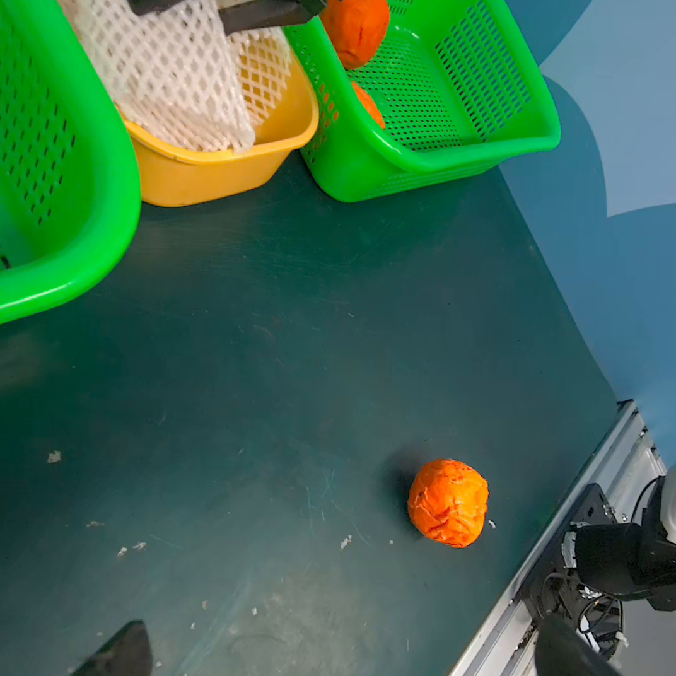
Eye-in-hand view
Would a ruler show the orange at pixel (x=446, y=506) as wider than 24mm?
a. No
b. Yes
b

